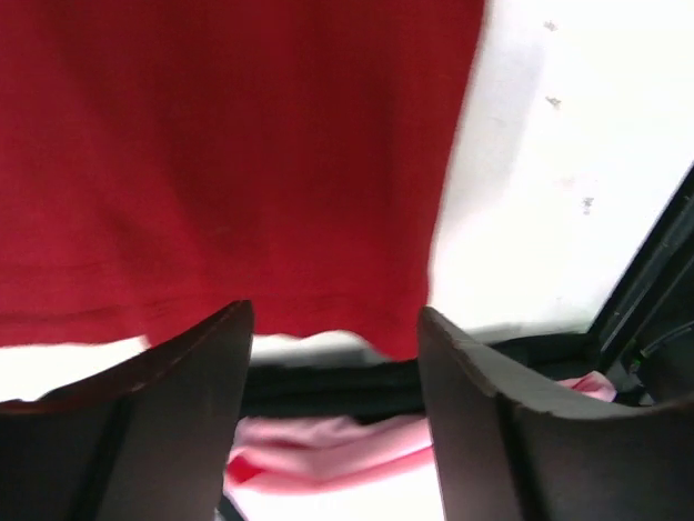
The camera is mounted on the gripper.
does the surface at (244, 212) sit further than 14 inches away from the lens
No.

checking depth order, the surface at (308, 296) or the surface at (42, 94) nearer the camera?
The surface at (42, 94).

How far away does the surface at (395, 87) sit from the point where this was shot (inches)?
Roughly 5.2 inches.

